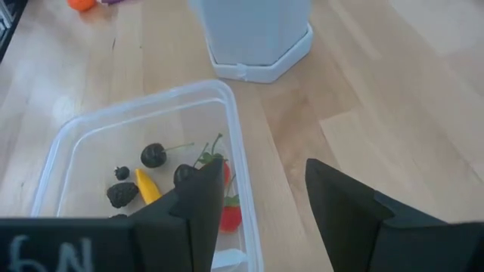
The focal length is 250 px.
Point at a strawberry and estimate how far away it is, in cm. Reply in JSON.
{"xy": [231, 220], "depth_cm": 19.9}
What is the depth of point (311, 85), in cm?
26.4
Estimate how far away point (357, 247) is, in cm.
6.9
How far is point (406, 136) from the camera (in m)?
0.21
